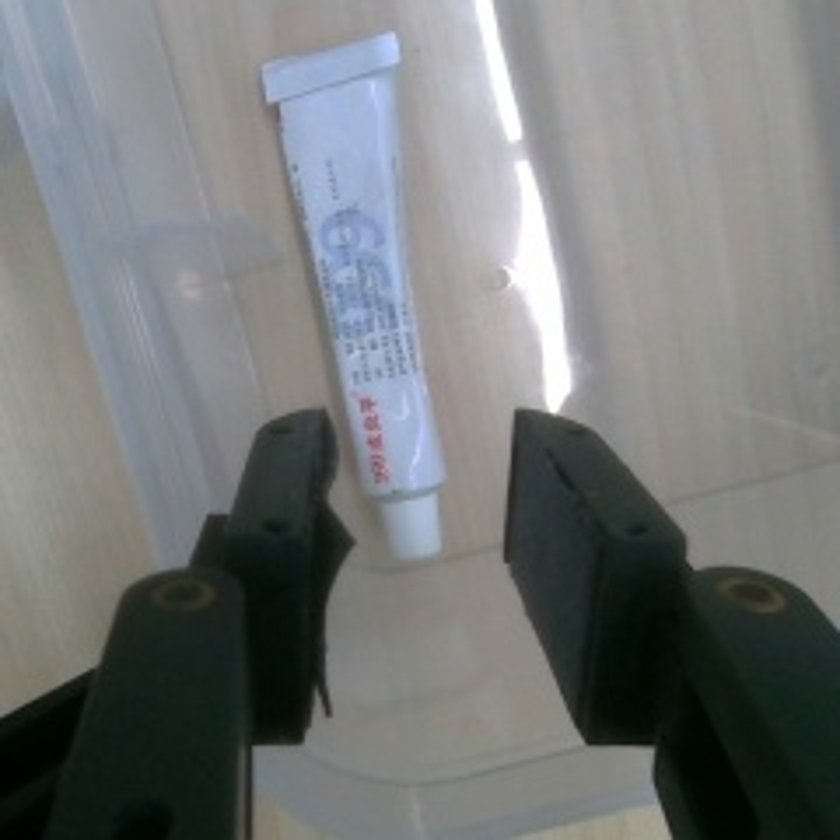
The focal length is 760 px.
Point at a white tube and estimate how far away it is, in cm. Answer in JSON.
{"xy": [330, 89], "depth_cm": 18.5}
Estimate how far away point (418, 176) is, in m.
0.200
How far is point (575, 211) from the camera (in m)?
0.202
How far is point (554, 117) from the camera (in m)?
0.198
